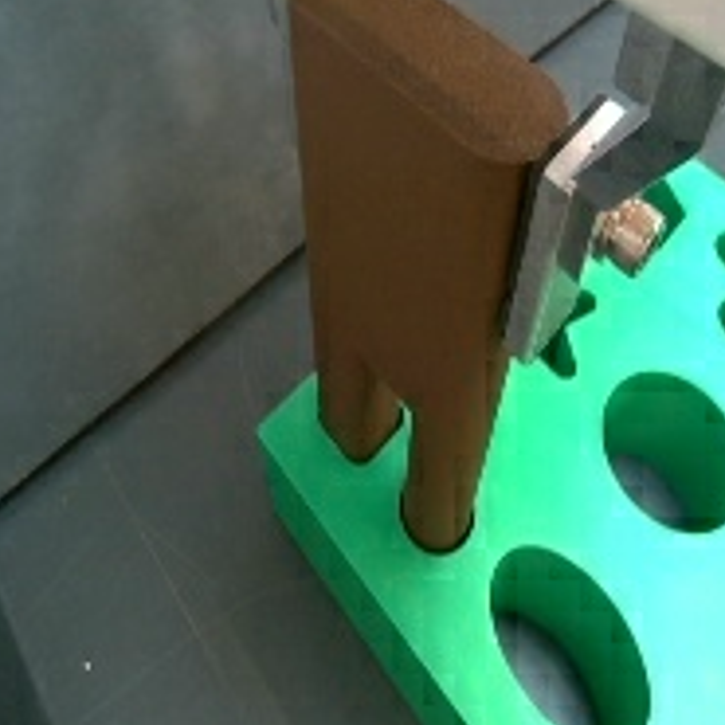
The distance from the camera to the surface at (x=617, y=174) is 4.1 inches.
The distance from the camera to the surface at (x=487, y=350) is 5.8 inches.
The distance from the camera to the surface at (x=229, y=523) is 11.1 inches.
The distance from the camera to the surface at (x=193, y=299) is 12.7 inches.
The distance from the camera to the surface at (x=115, y=625) is 10.3 inches.
The distance from the camera to the surface at (x=241, y=417) is 12.0 inches.
The depth of the surface at (x=25, y=578) is 10.7 inches.
